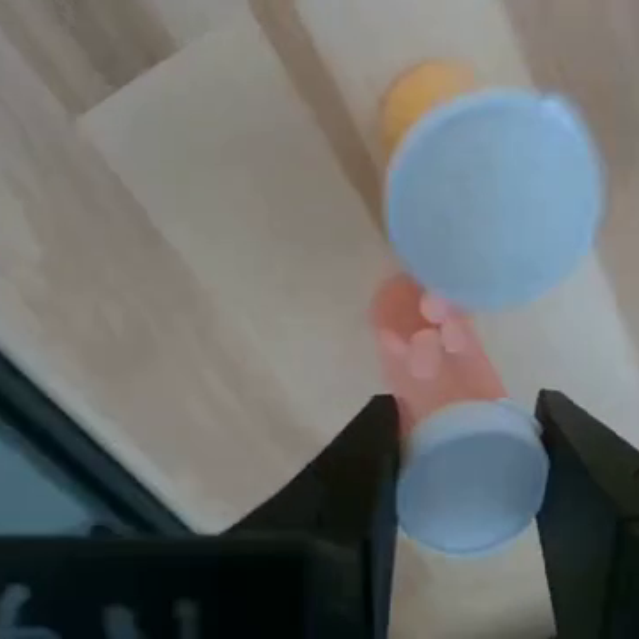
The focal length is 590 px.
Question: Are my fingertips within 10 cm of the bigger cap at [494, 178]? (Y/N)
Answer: Y.

